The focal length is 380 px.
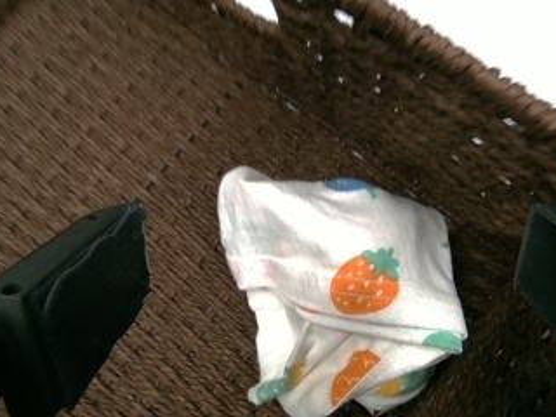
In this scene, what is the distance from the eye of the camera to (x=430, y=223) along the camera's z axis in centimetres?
16.7

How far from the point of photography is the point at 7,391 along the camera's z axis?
0.205ft

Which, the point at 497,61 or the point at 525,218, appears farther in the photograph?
the point at 497,61

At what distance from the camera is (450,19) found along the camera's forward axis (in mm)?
212

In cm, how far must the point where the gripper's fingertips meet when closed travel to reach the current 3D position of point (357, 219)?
4.7

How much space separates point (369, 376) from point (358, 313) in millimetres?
23

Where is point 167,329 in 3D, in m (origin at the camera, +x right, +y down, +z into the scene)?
(-0.060, 0.066, 0.210)

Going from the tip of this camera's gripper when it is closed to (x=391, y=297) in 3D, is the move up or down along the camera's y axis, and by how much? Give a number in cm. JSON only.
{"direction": "down", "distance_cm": 3.2}

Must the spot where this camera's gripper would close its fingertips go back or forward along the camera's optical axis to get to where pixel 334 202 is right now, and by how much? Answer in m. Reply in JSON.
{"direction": "forward", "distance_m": 0.052}

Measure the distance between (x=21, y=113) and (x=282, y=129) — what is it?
16.1cm

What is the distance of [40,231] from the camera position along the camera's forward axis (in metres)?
0.227

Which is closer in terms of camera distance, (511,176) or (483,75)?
(483,75)

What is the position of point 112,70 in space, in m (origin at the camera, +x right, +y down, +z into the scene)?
(-0.100, -0.084, 0.235)

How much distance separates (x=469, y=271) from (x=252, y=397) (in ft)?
0.410

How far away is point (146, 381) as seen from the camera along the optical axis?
8.16 inches

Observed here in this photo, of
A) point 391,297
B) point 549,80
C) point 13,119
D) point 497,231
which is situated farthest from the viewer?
point 13,119

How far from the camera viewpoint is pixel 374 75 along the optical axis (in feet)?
0.409

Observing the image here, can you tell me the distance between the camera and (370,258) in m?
0.144

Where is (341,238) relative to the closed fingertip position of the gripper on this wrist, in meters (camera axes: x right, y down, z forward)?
(0.008, 0.010, 0.038)

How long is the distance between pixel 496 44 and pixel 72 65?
9.96 inches

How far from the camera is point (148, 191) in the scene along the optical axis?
0.221m

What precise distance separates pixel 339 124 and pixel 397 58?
0.298ft

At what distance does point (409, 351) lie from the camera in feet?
0.453

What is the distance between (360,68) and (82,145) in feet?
0.584

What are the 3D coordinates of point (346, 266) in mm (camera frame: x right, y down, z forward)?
(27, 23, 146)

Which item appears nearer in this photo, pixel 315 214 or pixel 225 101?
pixel 315 214

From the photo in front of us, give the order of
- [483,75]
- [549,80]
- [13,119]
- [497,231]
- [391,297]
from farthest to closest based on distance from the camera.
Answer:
1. [13,119]
2. [549,80]
3. [497,231]
4. [391,297]
5. [483,75]
